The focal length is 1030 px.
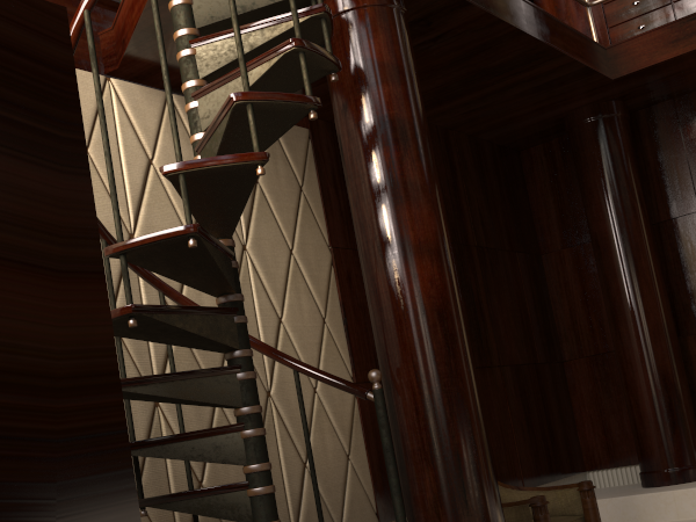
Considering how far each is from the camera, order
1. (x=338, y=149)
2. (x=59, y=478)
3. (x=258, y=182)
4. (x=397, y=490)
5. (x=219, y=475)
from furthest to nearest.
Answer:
(x=338, y=149), (x=258, y=182), (x=219, y=475), (x=397, y=490), (x=59, y=478)

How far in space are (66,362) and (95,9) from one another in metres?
2.52

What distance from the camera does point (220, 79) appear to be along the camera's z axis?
3.04 meters

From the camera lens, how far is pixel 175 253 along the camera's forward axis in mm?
2748

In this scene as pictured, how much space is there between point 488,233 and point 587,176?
571 mm

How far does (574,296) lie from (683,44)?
4.95 ft

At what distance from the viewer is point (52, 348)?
1.62 metres

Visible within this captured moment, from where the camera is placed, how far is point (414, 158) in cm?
339

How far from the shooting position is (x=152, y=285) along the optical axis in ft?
11.1

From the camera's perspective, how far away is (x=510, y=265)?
545cm

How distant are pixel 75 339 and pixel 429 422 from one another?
1750 mm

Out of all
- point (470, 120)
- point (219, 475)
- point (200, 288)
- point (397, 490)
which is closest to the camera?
point (200, 288)

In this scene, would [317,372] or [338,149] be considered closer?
[317,372]

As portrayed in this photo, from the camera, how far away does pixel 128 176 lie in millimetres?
3613

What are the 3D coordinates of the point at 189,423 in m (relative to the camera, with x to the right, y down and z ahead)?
(-0.55, 0.57, 3.55)

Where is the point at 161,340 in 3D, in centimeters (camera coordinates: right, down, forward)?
(-53, 23, 291)

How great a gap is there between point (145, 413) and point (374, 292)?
0.86m

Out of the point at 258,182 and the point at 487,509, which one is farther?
the point at 258,182

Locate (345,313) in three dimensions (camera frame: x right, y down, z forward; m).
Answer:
(-0.01, 0.23, 4.49)

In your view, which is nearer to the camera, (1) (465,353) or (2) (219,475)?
(1) (465,353)

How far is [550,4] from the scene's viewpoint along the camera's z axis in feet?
19.7

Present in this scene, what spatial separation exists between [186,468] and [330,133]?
1.99 metres

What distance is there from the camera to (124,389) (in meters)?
2.80
